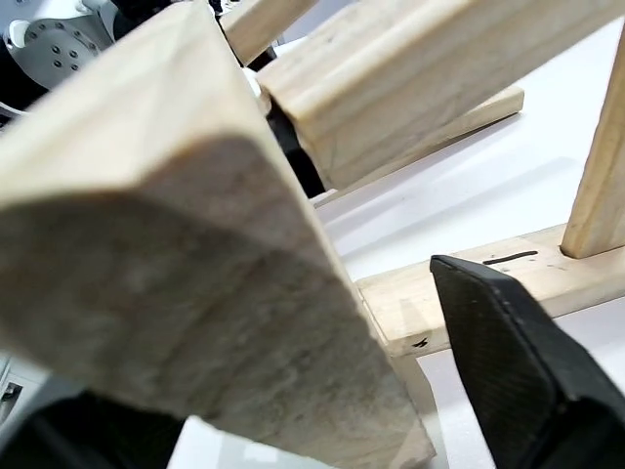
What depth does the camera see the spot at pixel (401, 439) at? 3.8 inches.
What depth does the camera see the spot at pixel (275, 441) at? 2.7 inches.
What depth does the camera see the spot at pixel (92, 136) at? 1.8 inches.
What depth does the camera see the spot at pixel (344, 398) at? 2.7 inches.
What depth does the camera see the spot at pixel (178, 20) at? 2.8 inches.
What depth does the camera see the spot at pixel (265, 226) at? 1.8 inches.
